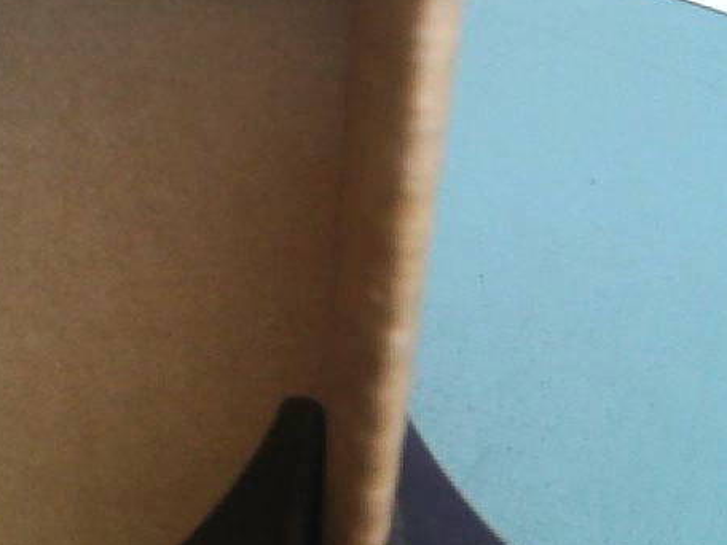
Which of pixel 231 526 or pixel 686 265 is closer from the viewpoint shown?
pixel 231 526

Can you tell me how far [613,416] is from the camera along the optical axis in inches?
16.10

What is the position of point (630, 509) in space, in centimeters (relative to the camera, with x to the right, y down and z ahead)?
(13.0, 11.5, 39.6)

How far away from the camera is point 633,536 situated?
15.42 inches

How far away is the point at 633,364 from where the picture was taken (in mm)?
419

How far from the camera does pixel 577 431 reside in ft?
1.33

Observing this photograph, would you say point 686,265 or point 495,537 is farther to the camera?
point 686,265

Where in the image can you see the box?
(66,222)

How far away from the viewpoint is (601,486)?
39.7 centimetres

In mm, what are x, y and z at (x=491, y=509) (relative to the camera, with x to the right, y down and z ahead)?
(61, 114, 387)

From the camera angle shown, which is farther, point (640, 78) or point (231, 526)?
point (640, 78)

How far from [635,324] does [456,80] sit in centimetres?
16.8

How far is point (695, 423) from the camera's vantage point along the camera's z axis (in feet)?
1.36

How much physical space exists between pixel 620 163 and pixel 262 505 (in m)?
0.41

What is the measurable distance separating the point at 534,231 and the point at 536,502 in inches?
5.56

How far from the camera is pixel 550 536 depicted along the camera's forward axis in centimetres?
38.7

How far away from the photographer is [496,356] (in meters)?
0.41

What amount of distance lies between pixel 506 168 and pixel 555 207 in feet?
0.12
